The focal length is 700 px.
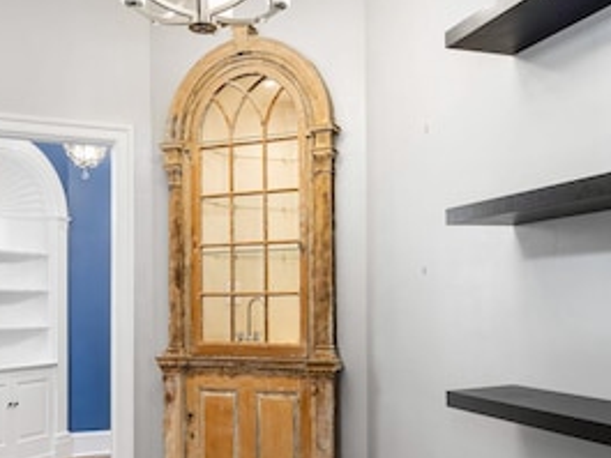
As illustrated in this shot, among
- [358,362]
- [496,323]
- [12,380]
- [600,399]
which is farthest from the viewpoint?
[12,380]

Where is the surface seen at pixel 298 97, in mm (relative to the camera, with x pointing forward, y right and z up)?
(3477, -35, 622)

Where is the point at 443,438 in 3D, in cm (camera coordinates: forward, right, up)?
(271, 54, -83)

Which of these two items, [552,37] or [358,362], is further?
[358,362]

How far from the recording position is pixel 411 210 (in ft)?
9.85

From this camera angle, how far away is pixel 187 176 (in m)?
3.65

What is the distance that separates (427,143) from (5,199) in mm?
3787

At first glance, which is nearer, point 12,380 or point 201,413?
point 201,413

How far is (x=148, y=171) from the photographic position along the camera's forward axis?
3.79 metres

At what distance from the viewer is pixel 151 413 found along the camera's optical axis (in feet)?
12.0

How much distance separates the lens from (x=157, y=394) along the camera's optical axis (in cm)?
367

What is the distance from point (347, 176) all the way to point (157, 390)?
151 centimetres

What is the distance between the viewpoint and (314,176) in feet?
11.2

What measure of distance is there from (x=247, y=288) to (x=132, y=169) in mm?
916

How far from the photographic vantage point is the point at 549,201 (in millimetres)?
1838

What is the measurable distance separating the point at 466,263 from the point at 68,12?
253 cm

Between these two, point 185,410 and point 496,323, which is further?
point 185,410

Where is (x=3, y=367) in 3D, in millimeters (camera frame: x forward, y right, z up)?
(5056, -2216, -1025)

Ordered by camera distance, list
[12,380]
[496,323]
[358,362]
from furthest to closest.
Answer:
[12,380] > [358,362] > [496,323]

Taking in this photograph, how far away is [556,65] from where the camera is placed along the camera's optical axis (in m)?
2.20

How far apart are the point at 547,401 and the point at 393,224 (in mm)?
1319

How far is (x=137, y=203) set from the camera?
375 cm

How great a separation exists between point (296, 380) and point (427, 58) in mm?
1572
